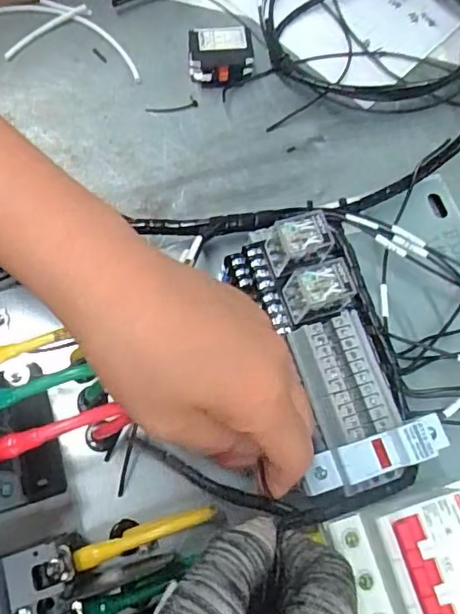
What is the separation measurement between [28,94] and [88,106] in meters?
0.05

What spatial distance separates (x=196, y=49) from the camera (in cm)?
39.7

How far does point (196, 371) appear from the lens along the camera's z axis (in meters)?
0.23

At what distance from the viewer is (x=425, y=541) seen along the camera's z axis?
26.2cm

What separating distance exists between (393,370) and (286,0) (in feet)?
1.03

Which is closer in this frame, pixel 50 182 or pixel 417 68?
pixel 50 182

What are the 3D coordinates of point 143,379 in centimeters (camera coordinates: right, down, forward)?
(-3.6, 2.9, 22.9)

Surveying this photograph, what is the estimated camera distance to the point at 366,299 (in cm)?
35.0

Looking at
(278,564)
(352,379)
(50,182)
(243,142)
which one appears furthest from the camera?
(243,142)

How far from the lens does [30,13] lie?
41.8 cm

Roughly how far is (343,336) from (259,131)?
182 millimetres

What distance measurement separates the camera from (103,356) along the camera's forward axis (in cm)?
23.1

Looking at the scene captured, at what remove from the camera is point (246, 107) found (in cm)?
41.4

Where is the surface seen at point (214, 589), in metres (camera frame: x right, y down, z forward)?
(-0.006, 0.108, 0.226)

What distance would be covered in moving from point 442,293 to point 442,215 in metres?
0.06

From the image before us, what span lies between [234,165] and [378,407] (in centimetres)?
19.7

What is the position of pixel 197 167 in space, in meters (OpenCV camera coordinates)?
(-0.024, -0.101, 0.393)

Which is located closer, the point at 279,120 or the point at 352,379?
the point at 352,379

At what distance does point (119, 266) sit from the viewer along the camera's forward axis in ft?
0.73

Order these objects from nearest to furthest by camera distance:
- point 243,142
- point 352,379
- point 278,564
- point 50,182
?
point 50,182 < point 278,564 < point 352,379 < point 243,142

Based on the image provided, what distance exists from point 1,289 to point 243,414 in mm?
194

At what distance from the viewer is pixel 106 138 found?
39.3cm

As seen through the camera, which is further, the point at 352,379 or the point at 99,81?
the point at 99,81
